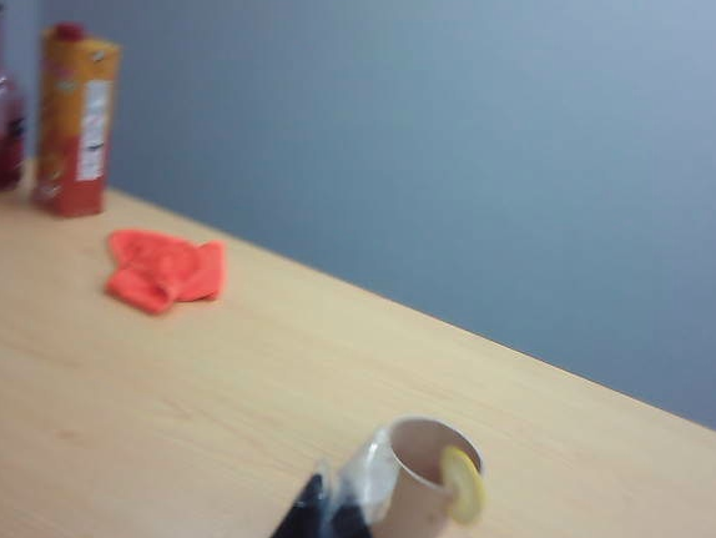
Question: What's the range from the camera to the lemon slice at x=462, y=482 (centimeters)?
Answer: 38.4 cm.

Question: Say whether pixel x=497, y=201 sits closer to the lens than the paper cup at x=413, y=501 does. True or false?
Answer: False.

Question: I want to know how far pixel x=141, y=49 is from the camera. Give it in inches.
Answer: 61.0 in.

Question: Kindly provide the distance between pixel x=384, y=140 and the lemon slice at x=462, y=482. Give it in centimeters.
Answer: 116.1 cm.

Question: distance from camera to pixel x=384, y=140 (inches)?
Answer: 56.9 in.

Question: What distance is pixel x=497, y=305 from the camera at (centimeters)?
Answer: 153.2 cm.

